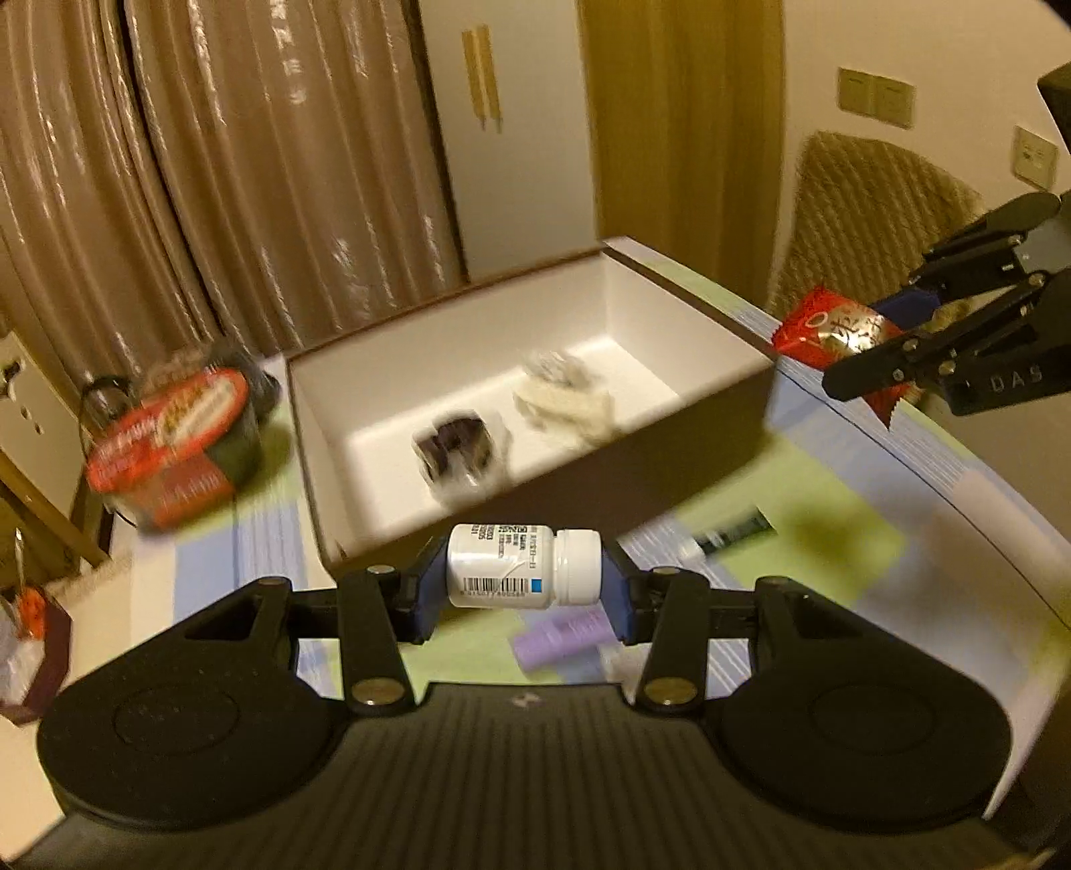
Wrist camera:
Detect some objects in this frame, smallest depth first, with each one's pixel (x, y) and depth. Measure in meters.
- purple tube: [553, 640]; 0.293 m
- small black tube: [711, 543]; 0.344 m
- white snack in wrapper: [544, 404]; 0.434 m
- brown cardboard box: [690, 386]; 0.459 m
- beige wall switch: [855, 88]; 0.618 m
- wicker chair: [867, 211]; 0.698 m
- brown curtain: [685, 96]; 0.699 m
- white cabinet: [508, 75]; 0.812 m
- brown curtain: [292, 139]; 1.133 m

